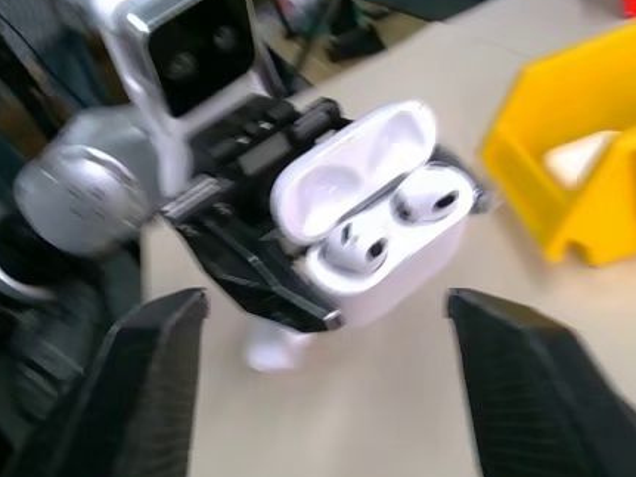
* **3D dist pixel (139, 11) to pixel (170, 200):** 0.063 meters
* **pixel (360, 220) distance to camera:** 0.162 meters
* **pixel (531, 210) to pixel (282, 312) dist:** 0.210 meters
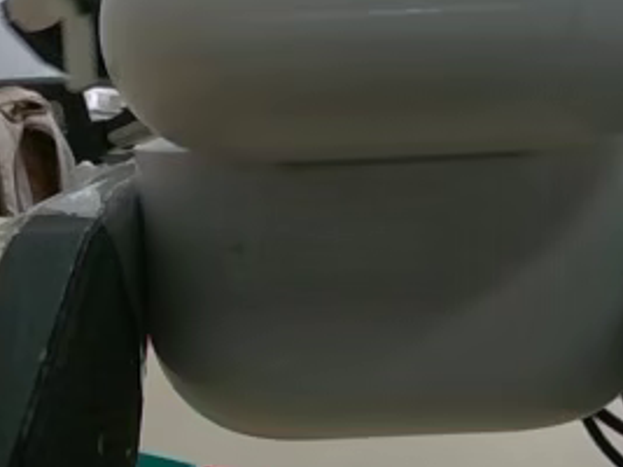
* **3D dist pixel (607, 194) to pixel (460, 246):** 0.014 meters
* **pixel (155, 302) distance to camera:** 0.094 meters
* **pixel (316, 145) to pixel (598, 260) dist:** 0.029 meters
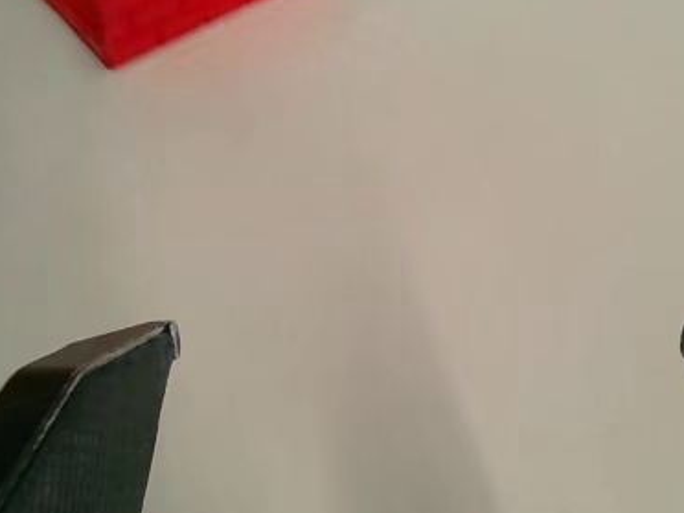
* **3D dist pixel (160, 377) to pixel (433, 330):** 0.083 meters
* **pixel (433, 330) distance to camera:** 0.163 meters
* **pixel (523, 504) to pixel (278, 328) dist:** 0.063 meters
